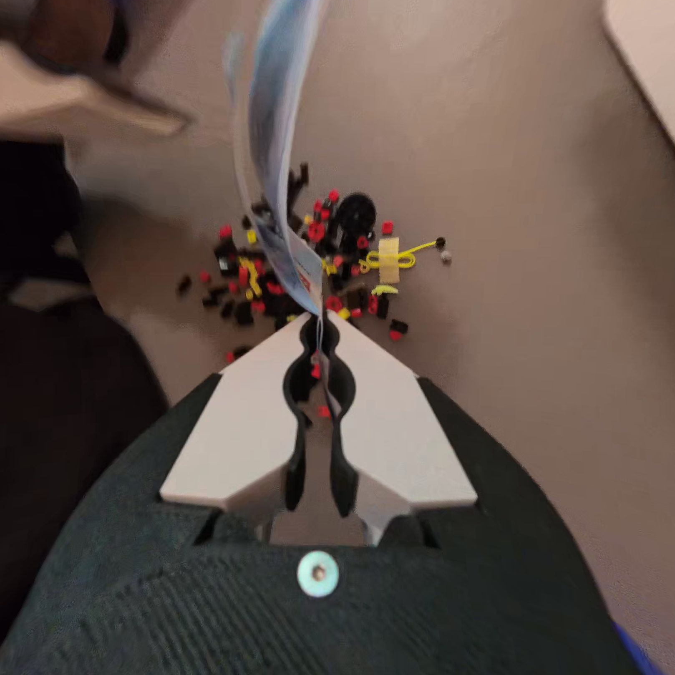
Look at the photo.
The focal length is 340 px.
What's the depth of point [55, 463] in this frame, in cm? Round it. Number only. 32
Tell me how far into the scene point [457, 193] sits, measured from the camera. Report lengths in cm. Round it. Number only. 25
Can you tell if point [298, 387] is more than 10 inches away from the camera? No.
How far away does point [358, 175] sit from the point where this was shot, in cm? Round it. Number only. 28
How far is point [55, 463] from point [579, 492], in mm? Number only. 459
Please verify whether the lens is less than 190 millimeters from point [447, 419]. Yes.
